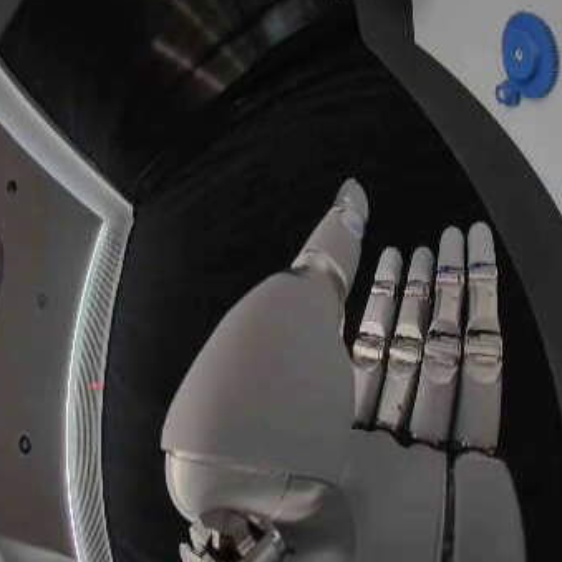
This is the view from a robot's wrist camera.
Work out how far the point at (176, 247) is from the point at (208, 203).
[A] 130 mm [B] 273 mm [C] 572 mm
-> B
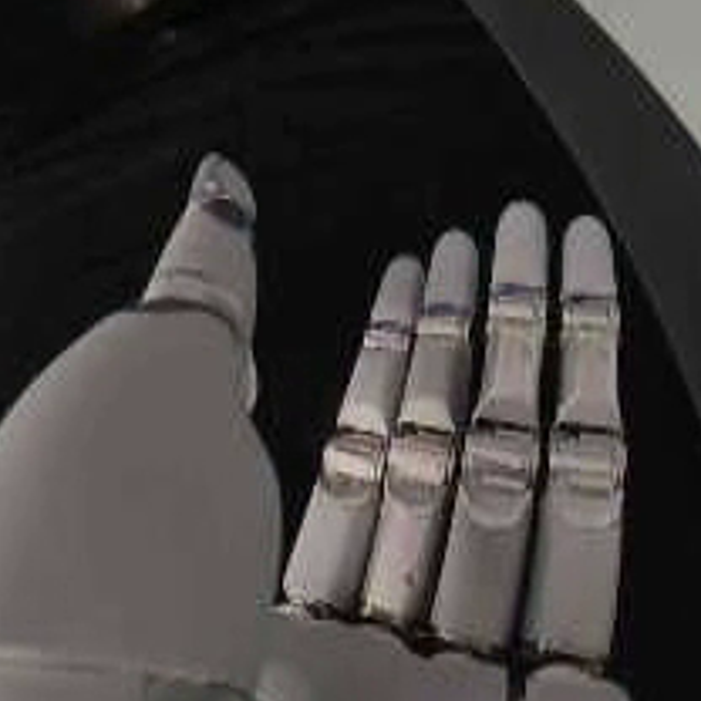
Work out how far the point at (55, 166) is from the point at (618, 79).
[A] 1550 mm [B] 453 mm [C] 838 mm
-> A
